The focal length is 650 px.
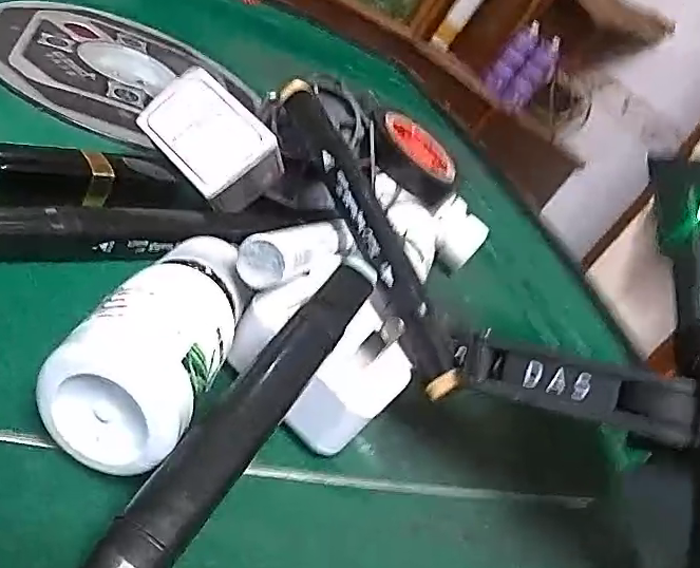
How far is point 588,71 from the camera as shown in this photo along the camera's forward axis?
1754mm

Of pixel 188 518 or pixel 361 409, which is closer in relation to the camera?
pixel 188 518

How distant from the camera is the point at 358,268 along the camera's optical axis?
0.193 m

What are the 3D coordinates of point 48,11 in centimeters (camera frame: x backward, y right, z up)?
(-34.8, -17.7, 17.8)

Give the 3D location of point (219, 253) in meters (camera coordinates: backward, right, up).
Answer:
(-0.183, -0.037, 0.009)

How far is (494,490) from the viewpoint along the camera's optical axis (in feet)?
0.772

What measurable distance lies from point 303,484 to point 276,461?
0.010m

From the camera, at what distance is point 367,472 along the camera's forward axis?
19.8cm

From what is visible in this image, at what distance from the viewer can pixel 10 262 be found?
17.2cm

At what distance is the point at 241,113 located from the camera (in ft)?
0.783

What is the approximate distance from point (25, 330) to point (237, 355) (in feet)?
0.196

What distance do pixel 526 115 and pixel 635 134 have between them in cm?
33.3

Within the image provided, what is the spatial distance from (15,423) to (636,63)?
6.335ft

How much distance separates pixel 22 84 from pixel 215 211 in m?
0.117

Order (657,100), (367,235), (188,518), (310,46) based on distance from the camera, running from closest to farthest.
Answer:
(188,518), (367,235), (310,46), (657,100)

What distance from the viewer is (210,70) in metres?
0.404

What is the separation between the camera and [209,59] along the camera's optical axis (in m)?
0.425

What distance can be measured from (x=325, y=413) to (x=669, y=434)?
105mm

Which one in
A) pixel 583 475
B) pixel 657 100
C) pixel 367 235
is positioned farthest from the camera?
pixel 657 100

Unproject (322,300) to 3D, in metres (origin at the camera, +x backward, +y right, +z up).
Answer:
(-0.176, -0.007, -0.004)

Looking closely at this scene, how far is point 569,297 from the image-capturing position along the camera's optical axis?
500mm

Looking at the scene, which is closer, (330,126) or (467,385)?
(467,385)
